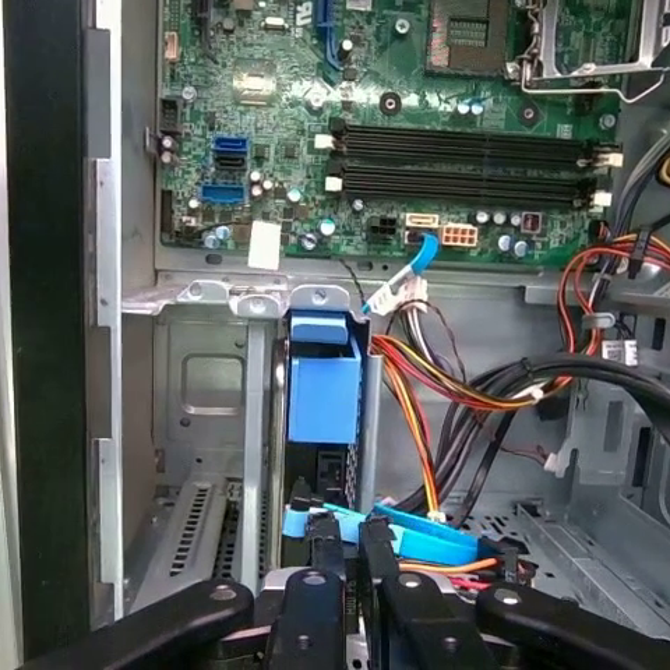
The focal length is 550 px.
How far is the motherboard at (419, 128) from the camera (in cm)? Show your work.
Actual size ≈ 24.8 cm
Edge pixels: (159, 118), (612, 136)
Apparent size = √((612 - 159)² + (136 - 118)²) = 453 px
Depth = focal length · actual size / apparent size = 550 · 24.8 / 453 = 30.1 cm
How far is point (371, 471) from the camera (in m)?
0.18
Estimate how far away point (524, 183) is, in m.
0.30
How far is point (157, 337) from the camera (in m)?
0.33
